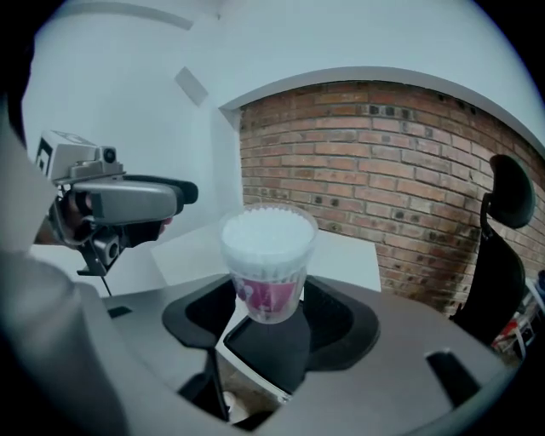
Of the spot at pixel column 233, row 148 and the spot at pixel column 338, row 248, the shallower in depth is the spot at pixel column 338, row 248.
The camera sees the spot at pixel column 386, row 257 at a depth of 47.1 centimetres.
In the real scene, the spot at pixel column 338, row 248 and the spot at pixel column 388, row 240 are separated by 25.1 centimetres, point to point.
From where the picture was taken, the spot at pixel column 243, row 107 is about 66.6 centimetres away.
